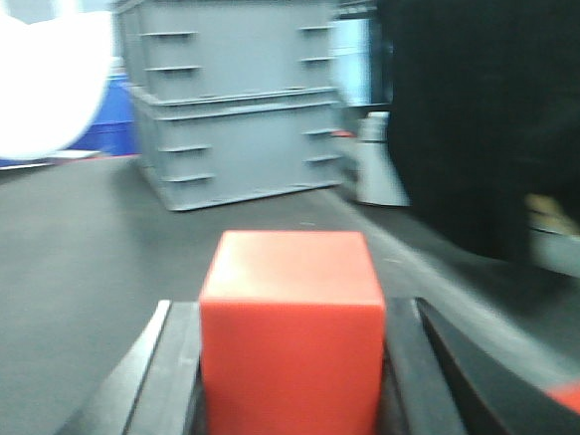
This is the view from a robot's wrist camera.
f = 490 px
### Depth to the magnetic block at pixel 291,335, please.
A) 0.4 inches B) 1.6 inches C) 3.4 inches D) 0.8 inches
C

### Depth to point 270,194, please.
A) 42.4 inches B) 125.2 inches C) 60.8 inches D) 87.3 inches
A

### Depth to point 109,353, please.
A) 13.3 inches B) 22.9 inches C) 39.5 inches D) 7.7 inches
B

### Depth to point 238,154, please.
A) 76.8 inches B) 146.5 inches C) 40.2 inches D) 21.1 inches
C

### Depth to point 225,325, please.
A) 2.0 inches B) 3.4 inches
B

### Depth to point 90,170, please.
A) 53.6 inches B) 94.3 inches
A

